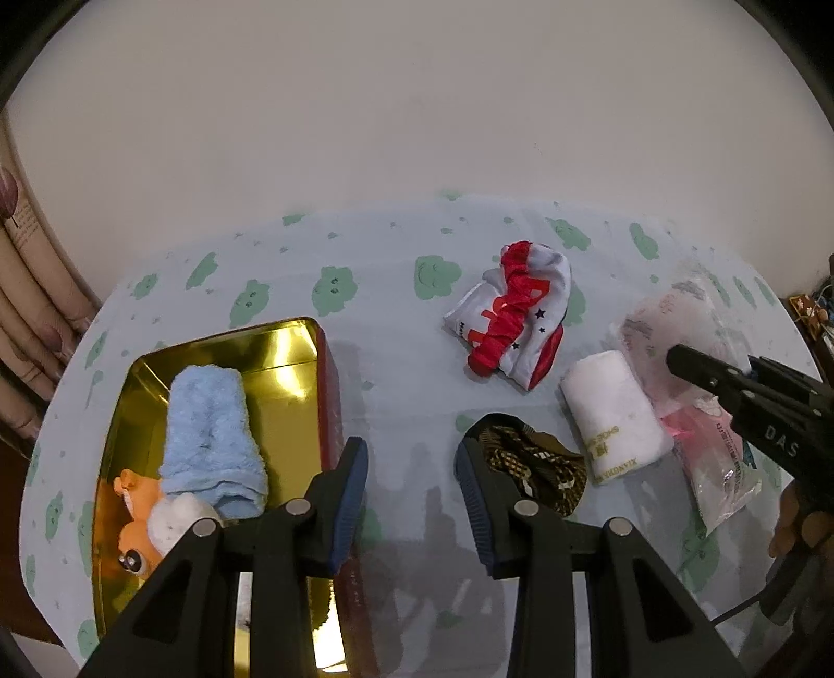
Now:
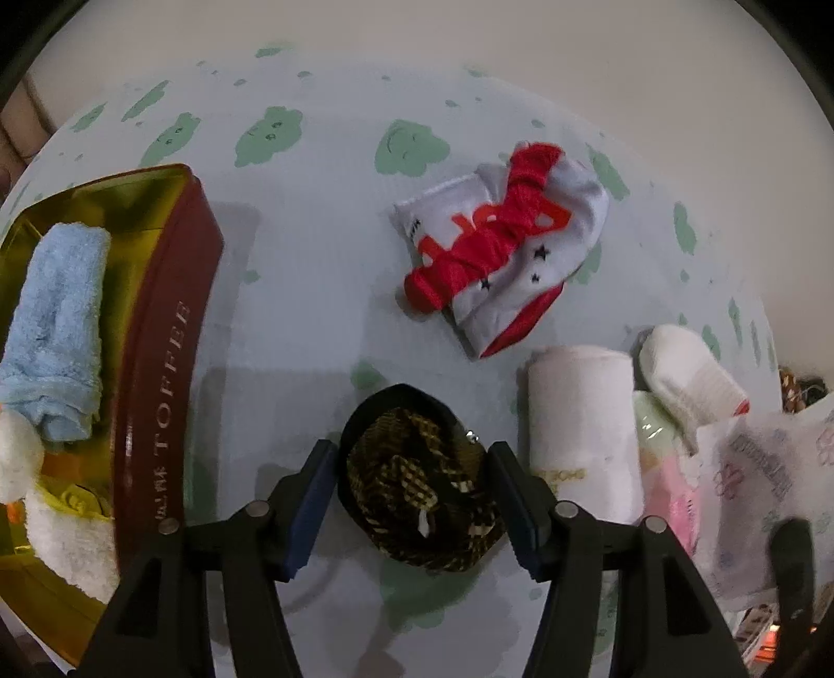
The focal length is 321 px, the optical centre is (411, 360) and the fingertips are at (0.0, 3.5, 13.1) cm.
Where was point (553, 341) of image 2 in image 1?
[569, 365]
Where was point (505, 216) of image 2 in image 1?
[511, 300]
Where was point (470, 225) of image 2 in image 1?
[493, 314]
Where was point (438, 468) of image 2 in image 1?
[522, 448]
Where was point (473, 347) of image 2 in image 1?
[522, 386]
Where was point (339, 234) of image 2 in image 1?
[415, 346]
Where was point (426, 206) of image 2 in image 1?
[464, 312]
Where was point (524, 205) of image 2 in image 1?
[519, 289]
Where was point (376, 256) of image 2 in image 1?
[443, 354]
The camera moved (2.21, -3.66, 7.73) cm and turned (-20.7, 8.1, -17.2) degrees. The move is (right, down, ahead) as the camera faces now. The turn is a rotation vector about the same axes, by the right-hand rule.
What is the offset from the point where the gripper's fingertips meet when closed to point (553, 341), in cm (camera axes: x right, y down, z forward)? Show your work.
Same point in image 1: (569, 365)
Lens distortion: too large to triangulate
Depth by eye ≈ 15.9 cm
Right of the camera ≈ 7.6 cm
Down from the camera ≈ -1.0 cm
Offset = (right, down, depth) - fingertips = (7.6, -1.0, 15.9) - (0.0, 3.5, 13.1) = (7.6, -4.5, 2.8) cm
Between the fingers? no
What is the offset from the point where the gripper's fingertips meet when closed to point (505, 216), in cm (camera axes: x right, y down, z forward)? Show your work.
Same point in image 1: (511, 300)
Lens distortion: too large to triangulate
Depth by eye ≈ 14.2 cm
Right of the camera ≈ 4.6 cm
Down from the camera ≈ -7.1 cm
Offset = (right, down, depth) - fingertips = (4.6, -7.1, 14.2) - (0.0, 3.5, 13.1) = (4.6, -10.6, 1.1) cm
Between the fingers? no
